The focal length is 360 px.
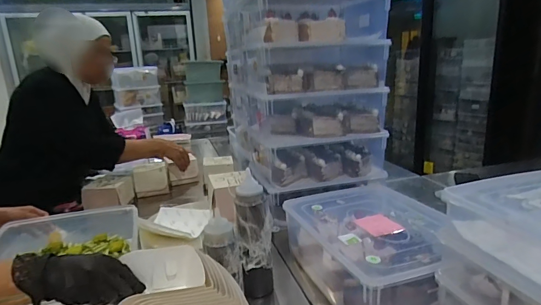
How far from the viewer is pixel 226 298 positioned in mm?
492

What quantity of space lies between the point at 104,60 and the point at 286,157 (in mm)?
816

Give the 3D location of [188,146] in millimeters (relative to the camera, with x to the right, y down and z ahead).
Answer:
(-467, -36, 2025)

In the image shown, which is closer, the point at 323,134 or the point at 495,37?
the point at 323,134

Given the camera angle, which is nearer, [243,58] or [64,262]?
[64,262]

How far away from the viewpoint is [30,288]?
477mm

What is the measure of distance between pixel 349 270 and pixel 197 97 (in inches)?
89.21

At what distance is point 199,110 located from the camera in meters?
2.404

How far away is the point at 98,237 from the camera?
2.786ft

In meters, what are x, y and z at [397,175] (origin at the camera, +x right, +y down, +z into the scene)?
(0.505, 0.090, 1.417)

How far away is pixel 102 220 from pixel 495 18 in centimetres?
264.3

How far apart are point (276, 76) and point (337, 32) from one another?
184mm

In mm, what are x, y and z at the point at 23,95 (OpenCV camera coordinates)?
(-825, -191, 1192)

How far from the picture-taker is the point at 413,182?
124.8cm

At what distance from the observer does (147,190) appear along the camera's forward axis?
126.5cm

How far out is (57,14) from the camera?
1.204 metres

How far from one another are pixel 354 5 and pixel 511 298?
33.05 inches

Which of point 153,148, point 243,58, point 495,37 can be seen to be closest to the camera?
point 243,58

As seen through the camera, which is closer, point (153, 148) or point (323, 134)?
point (323, 134)

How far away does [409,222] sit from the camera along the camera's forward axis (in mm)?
741

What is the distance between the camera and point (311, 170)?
100.6 centimetres

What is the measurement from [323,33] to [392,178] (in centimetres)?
74.6

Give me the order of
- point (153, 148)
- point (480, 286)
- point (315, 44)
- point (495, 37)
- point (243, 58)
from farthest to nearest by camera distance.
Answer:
point (495, 37) → point (153, 148) → point (243, 58) → point (315, 44) → point (480, 286)
